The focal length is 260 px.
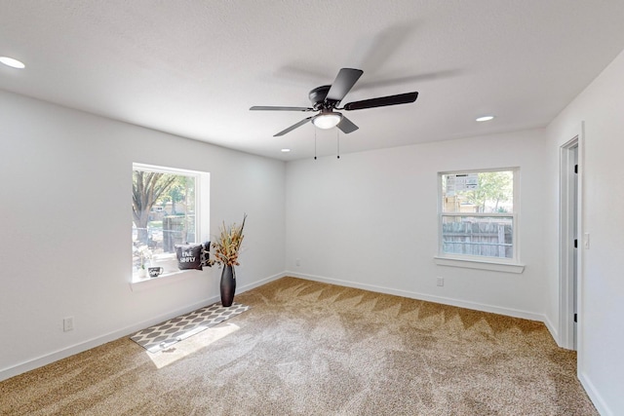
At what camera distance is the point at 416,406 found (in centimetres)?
190

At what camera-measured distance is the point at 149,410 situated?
73.8 inches

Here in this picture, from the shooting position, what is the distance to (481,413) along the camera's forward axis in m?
1.84

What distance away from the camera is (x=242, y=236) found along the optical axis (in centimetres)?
414

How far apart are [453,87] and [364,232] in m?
2.82

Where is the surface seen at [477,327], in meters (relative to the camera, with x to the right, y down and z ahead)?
(1.97, 1.43, 3.13)

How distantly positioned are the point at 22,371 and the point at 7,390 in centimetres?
23

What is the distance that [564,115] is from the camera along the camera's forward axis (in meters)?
2.64

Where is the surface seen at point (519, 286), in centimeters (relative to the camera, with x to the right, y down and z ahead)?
(271, 103, 344)

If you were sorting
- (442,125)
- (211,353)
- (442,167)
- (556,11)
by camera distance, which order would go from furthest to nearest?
(442,167) → (442,125) → (211,353) → (556,11)

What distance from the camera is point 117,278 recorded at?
115 inches

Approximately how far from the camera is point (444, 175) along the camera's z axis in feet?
13.3

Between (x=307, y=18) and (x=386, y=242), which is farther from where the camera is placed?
(x=386, y=242)

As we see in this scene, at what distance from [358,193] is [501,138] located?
2155 millimetres

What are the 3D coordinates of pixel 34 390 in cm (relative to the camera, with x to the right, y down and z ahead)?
(-220, 144, 209)

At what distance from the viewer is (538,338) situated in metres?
2.87

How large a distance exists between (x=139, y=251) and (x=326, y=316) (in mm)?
2484

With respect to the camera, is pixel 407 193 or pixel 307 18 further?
pixel 407 193

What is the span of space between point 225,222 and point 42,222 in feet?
6.87

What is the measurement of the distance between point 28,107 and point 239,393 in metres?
3.05

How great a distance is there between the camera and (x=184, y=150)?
3.62m

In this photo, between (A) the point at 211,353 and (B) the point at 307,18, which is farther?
(A) the point at 211,353

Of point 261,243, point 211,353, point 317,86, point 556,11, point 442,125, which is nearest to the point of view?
point 556,11
